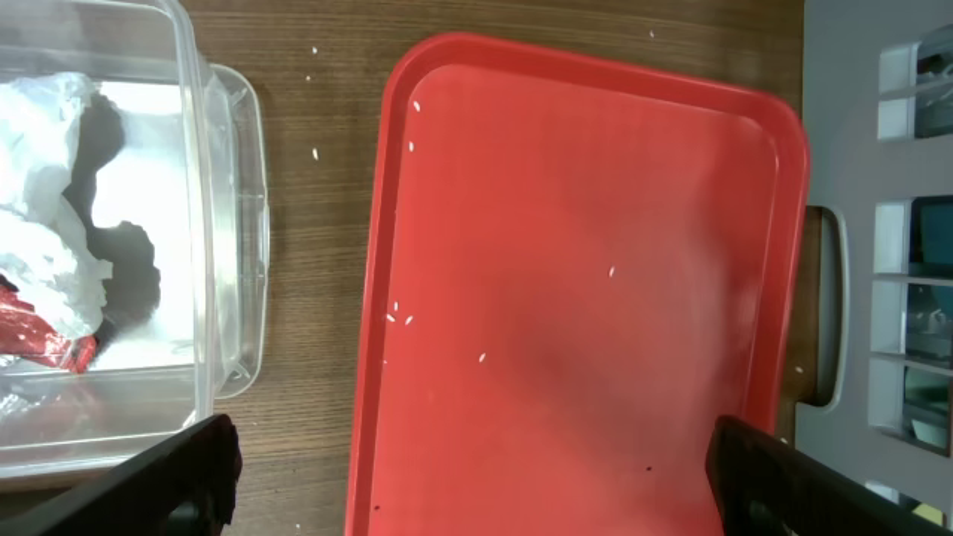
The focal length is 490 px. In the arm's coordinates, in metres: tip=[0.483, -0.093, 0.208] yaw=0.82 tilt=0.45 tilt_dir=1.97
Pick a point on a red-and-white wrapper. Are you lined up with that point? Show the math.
Red-and-white wrapper: at (37, 341)
Where the gripper would land: (408, 307)
Gap right in the picture ≈ -0.194 m
Gap up in the picture ≈ -0.012 m
Picture right, in the arm's axes = (cos(yaw), sin(yaw)) = (cos(0.82), sin(0.82)) = (0.682, 0.731)
Picture up, in the arm's axes = (-sin(yaw), cos(yaw)) = (-0.731, 0.682)
Move = gap right × picture right + gap up × picture up = -0.194 × (0.682, 0.731) + (-0.012) × (-0.731, 0.682) = (-0.124, -0.150) m
Goal = tip + move = (0.483, -0.093) + (-0.124, -0.150) = (0.359, -0.243) m
Length of the move = √((-0.124)² + (-0.150)²) = 0.195 m
Lined up (within 0.02 m)? 0.195 ≥ 0.02, so no
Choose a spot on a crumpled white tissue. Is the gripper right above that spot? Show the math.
Crumpled white tissue: at (45, 166)
Where the gripper would land: (408, 307)
Gap right in the picture ≈ -0.178 m
Gap up in the picture ≈ 0.076 m
Picture right, in the arm's axes = (cos(yaw), sin(yaw)) = (cos(0.82), sin(0.82)) = (0.682, 0.731)
Picture up, in the arm's axes = (-sin(yaw), cos(yaw)) = (-0.731, 0.682)
Move = gap right × picture right + gap up × picture up = -0.178 × (0.682, 0.731) + 0.076 × (-0.731, 0.682) = (-0.177, -0.078) m
Goal = tip + move = (0.483, -0.093) + (-0.177, -0.078) = (0.306, -0.171) m
Length of the move = √((-0.177)² + (-0.078)²) = 0.193 m
Lined up (within 0.02 m)? 0.193 ≥ 0.02, so no
